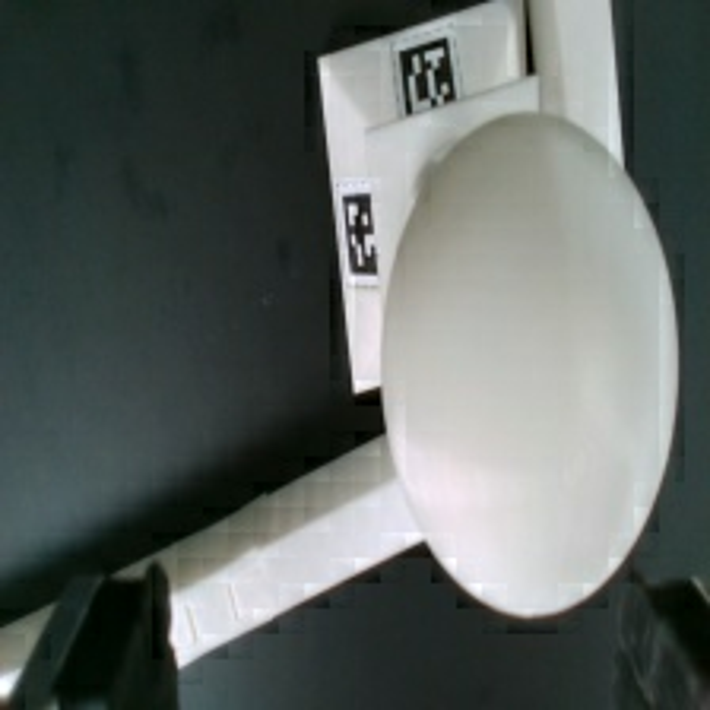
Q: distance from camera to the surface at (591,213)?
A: 9.3 cm from the camera.
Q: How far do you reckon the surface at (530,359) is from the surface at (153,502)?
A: Close to 21.3 cm.
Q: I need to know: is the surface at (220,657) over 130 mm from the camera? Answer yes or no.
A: yes
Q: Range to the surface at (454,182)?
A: Approximately 9.9 cm.
